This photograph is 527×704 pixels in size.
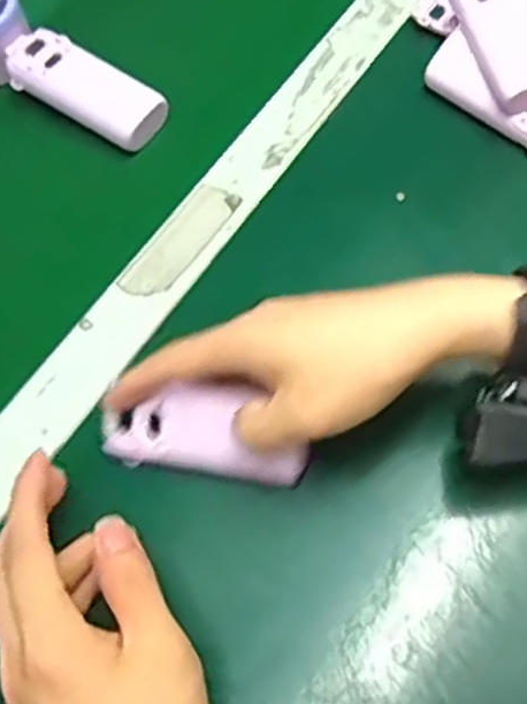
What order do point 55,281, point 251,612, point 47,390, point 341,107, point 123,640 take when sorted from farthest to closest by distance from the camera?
point 55,281 > point 341,107 > point 47,390 > point 251,612 > point 123,640

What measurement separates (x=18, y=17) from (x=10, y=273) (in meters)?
0.379

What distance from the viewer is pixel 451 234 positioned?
1.589ft

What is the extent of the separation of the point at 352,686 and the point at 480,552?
0.088m

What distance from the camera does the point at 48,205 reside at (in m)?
0.883

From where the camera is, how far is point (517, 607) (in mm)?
395

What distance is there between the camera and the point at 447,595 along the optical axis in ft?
1.313

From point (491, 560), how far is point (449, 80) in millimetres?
295

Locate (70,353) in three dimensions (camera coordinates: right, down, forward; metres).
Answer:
(-0.108, -0.001, 0.482)

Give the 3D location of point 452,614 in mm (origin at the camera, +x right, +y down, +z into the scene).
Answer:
(93, 127, 397)

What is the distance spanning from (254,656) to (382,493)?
0.100m

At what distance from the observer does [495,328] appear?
34.5 cm

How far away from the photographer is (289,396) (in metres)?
0.358

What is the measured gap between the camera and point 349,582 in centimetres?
42.0

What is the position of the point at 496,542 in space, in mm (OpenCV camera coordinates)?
(118, 95, 405)

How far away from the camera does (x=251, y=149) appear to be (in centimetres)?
51.9

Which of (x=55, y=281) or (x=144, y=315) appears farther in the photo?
(x=55, y=281)

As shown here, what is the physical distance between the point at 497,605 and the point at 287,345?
0.168 meters

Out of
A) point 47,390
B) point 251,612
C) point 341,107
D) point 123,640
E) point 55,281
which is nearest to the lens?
point 123,640

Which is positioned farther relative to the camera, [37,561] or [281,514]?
[281,514]

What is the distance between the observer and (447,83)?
500mm

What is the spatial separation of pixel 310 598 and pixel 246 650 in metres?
0.039

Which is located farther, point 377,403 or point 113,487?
point 113,487
